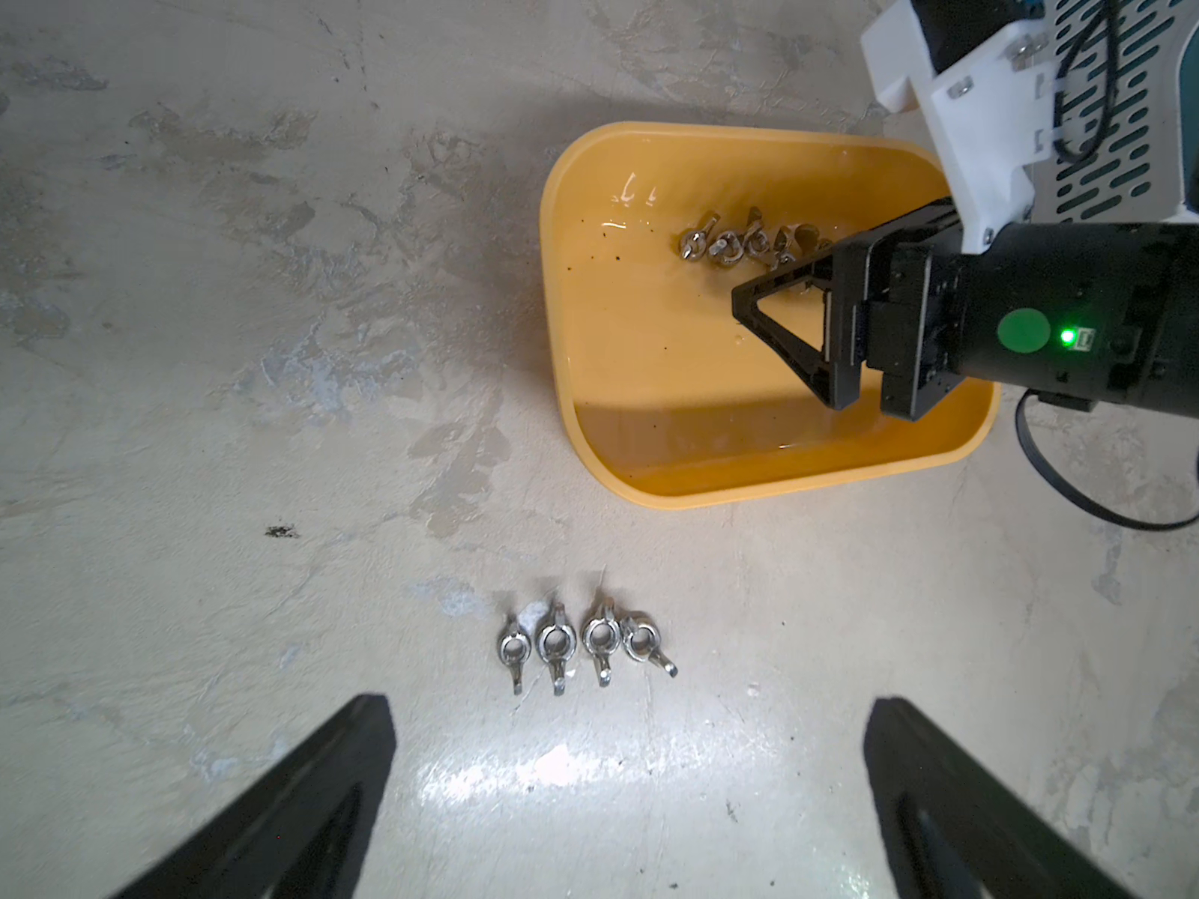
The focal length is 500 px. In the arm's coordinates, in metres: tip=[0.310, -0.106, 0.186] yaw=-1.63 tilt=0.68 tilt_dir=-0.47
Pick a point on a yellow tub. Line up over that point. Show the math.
Yellow tub: at (695, 422)
Going straight down, the gripper lands at: (534, 593)
Error right in the image ≈ 0.087 m
Error up in the image ≈ 0.085 m
Image right, in the arm's axes = (cos(yaw), sin(yaw)) = (cos(-1.63), sin(-1.63)) = (-0.059, -0.998)
Image up, in the arm's axes = (-sin(yaw), cos(yaw)) = (0.998, -0.059)
Move = error right × image right + error up × image up = 0.087 × (-0.059, -0.998) + 0.085 × (0.998, -0.059) = (0.080, -0.092) m
Goal = tip + move = (0.310, -0.106) + (0.080, -0.092) = (0.390, -0.198) m
Length of the move = √(0.080² + (-0.092)²) = 0.122 m
Already lined up (within 0.02 m)? 0.122 ≥ 0.02, so no
